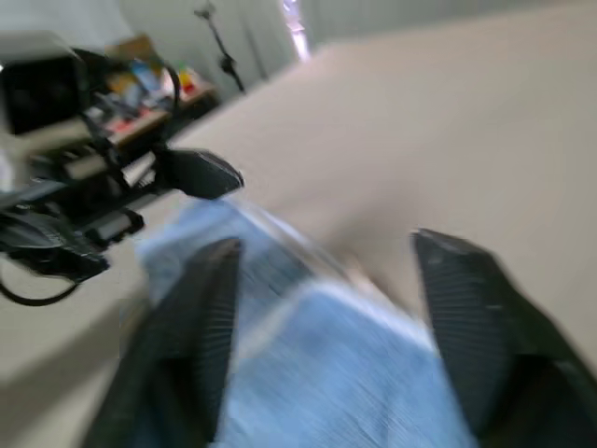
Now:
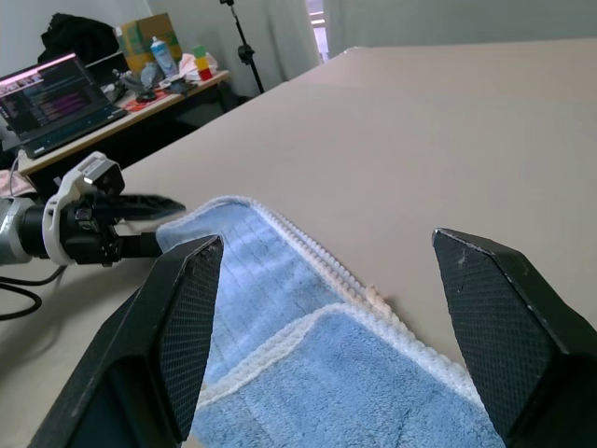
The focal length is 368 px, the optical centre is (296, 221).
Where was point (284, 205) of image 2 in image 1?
[264, 199]
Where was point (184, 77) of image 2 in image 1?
[168, 94]
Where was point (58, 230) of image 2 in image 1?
moved
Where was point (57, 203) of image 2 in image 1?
moved
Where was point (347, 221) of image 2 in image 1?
[328, 206]
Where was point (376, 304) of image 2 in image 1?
[357, 280]
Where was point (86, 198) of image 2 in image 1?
moved
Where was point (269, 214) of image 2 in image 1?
[249, 208]
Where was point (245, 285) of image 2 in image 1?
hidden
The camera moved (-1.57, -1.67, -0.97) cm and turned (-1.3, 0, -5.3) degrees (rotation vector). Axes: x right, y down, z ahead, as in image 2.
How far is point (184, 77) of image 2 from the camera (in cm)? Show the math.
In image 1: (168, 94)
Lens distortion: small
Corrected for the turn = (168, 94) rotated by (1.3, 0, 5.3) degrees = (180, 73)
Shift in x = 180 - 184 = -4 px, too small to triangulate
Estimated depth ≈ 147.4 cm
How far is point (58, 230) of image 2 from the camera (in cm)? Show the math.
In image 1: it moved, so can't triangulate
Estimated depth ≈ 29.9 cm
